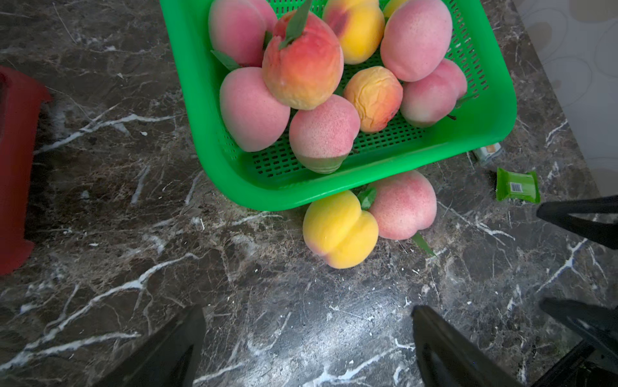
Q: Does pixel (x=497, y=126) lie farther from the camera than pixel (x=286, y=107)? Answer in JSON.
A: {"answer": true}
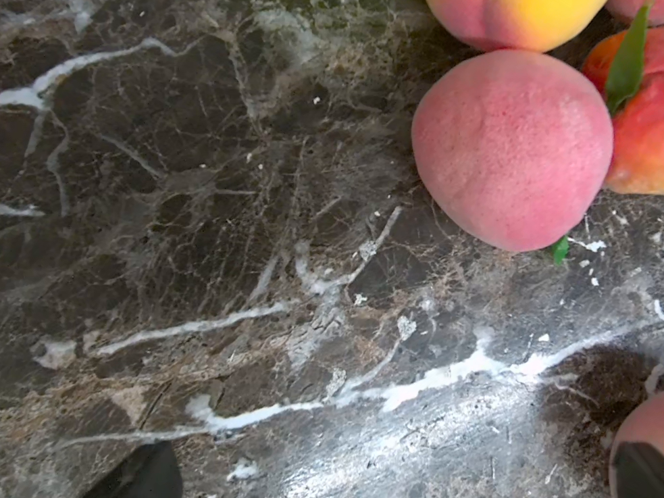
Q: Does pixel (x=658, y=482) lie farther from the camera than pixel (x=344, y=375)? Answer in JSON.
A: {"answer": false}
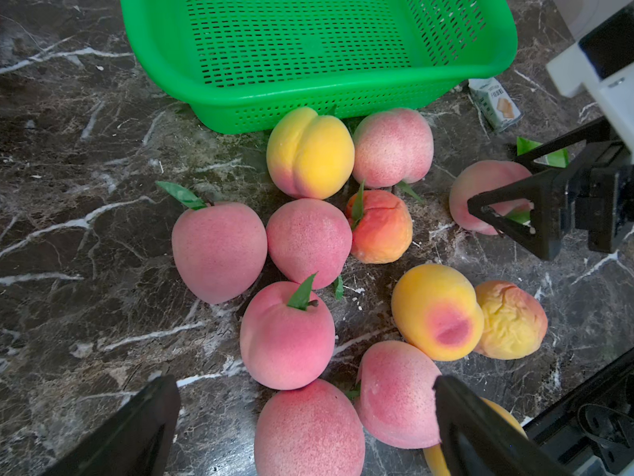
Q: Does pixel (x=432, y=210) lie farther from the camera than pixel (x=203, y=310)? Answer in JSON.
A: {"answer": true}
